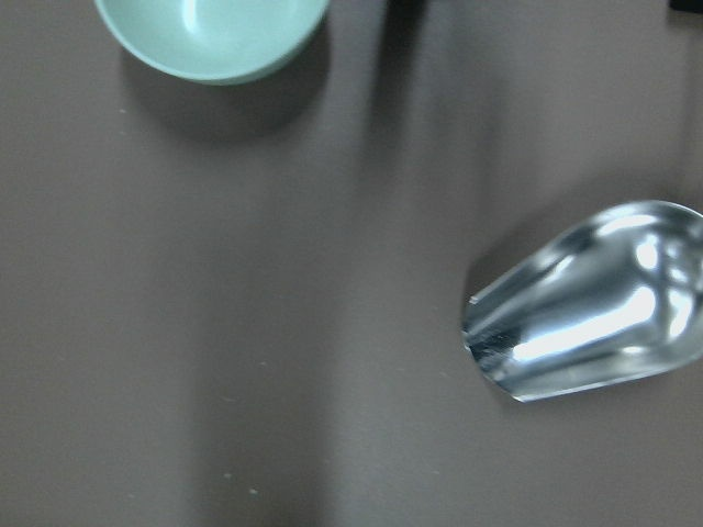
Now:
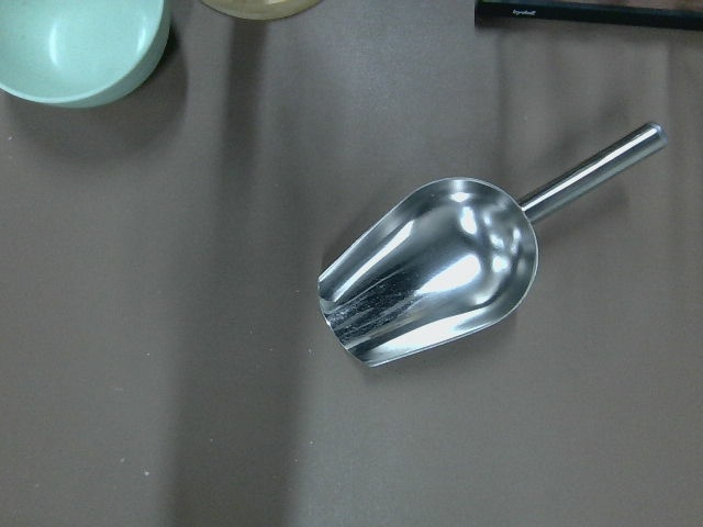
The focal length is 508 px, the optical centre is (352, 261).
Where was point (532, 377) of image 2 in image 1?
[685, 423]
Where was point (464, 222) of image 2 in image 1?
[641, 251]
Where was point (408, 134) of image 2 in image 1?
[575, 143]
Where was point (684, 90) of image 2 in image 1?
out of view
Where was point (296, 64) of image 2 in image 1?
[455, 51]
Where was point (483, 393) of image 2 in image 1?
[631, 437]
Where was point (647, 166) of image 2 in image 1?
out of view
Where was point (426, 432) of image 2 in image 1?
[564, 472]
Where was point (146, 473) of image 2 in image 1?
[253, 491]
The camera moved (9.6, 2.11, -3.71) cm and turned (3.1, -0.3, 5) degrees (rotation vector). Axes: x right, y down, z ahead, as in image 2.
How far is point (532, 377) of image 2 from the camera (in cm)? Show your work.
In image 1: (685, 423)
Lens distortion: small
Corrected for the turn = (685, 423) rotated by (-3.1, 0.3, -5) degrees = (709, 424)
Shift in x = 709 − 532 = 177 px
Pixels from centre = 709 − 352 = 357 px
Depth = (focal length × move right − pixels from centre × move ahead) ÷ shift = (508 × 9.6 − 357 × (-3.71)) ÷ 177 = (4876.8 − (-1324.47)) ÷ 177 = 6201.27 ÷ 177 = 35.0 cm
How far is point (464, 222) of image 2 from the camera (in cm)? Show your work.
In image 1: (641, 251)
Lens distortion: small
Corrected for the turn = (641, 251) rotated by (-3.1, 0.3, -5) degrees = (643, 253)
Shift in x = 643 − 464 = 179 px
Pixels from centre = 643 − 352 = 291 px
Depth = (focal length × move right − pixels from centre × move ahead) ÷ shift = (508 × 9.6 − 291 × (-3.71)) ÷ 179 = (4876.8 − (-1079.61)) ÷ 179 = 5956.41 ÷ 179 = 33.3 cm
